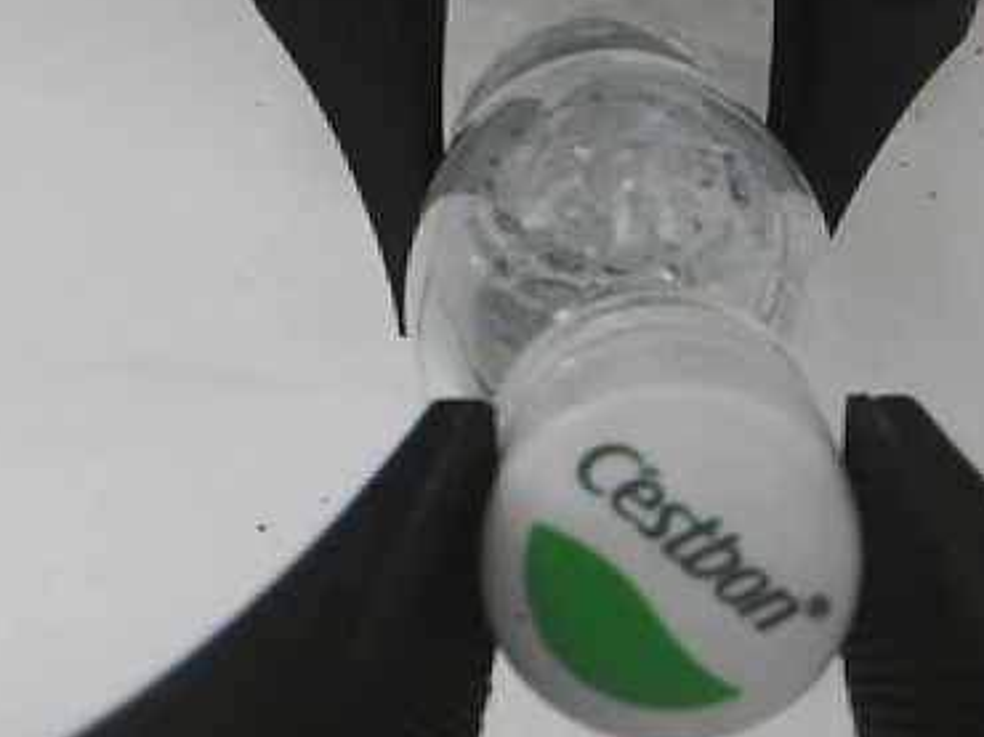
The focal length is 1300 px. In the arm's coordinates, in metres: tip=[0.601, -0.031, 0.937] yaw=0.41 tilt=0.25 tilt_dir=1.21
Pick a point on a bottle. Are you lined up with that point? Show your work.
Bottle: at (618, 238)
Going straight down, the gripper lands at: (674, 501)
Gap right in the picture ≈ 0.000 m
Gap up in the picture ≈ 0.015 m
Picture right, in the arm's axes = (cos(yaw), sin(yaw)) = (cos(0.41), sin(0.41)) = (0.917, 0.399)
Picture up, in the arm's axes = (-sin(yaw), cos(yaw)) = (-0.399, 0.917)
Move = gap right × picture right + gap up × picture up = 0.000 × (0.917, 0.399) + 0.015 × (-0.399, 0.917) = (-0.006, 0.014) m
Goal = tip + move = (0.601, -0.031) + (-0.006, 0.014) = (0.595, -0.017) m
Distance to move = √((-0.006)² + 0.014²) = 0.015 m
Lined up (within 0.02 m)? 0.015 < 0.02, so yes
